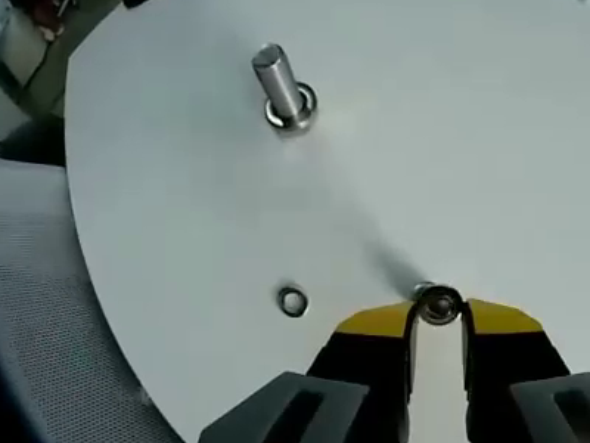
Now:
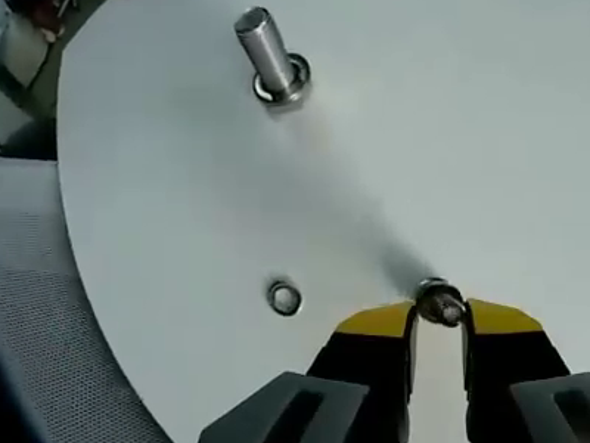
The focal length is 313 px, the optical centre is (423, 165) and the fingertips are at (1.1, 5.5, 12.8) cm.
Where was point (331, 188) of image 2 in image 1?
[335, 204]
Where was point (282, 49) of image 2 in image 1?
[292, 79]
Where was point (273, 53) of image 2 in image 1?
[285, 85]
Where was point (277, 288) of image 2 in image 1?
[286, 293]
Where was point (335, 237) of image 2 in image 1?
[339, 246]
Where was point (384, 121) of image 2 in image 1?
[382, 145]
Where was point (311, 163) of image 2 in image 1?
[317, 182]
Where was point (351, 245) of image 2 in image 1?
[354, 254]
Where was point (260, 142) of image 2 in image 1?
[268, 162]
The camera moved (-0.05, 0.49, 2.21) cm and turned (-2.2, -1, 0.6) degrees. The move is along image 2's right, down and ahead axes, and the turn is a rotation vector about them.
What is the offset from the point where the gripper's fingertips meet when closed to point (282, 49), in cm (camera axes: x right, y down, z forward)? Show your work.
Same point in image 1: (292, 79)
Lens distortion: too large to triangulate
Depth ≈ 13.8 cm
Right of the camera ≈ -7.1 cm
Down from the camera ≈ -5.9 cm
From the fingertips = (right, down, depth) - fingertips = (-7.1, -5.9, 13.8) - (1.1, 5.5, 12.8) = (-8.2, -11.4, 1.0) cm
Would the fingertips close on that exact spot? no
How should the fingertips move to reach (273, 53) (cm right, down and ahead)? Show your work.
Same point in image 1: (285, 85)
Lens distortion: too large to triangulate
Depth ≈ 13.3 cm
Right of the camera ≈ -7.3 cm
Down from the camera ≈ -5.5 cm
From the fingertips = (right, down, depth) - fingertips = (-7.3, -5.5, 13.3) - (1.1, 5.5, 12.8) = (-8.4, -11.0, 0.5) cm
Would the fingertips close on that exact spot? no
